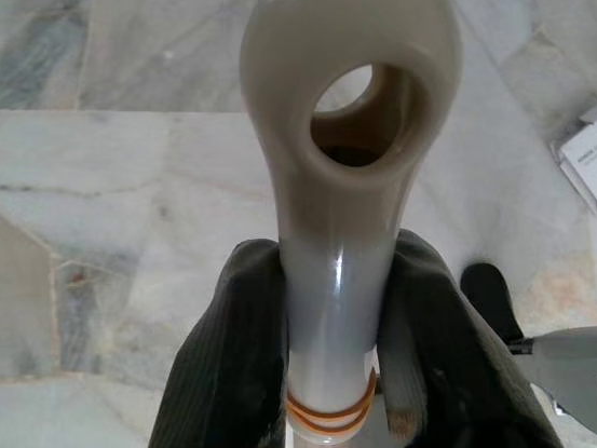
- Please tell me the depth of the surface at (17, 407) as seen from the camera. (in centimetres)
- 64.8cm from the camera.
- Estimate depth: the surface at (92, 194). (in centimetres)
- Maybe 66.8cm.
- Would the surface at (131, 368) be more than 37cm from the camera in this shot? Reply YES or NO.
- YES
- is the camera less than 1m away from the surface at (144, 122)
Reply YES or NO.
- YES
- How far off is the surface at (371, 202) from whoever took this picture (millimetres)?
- I'd estimate 67mm.
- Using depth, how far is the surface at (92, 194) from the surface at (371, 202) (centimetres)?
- About 68.4cm, straight-line.
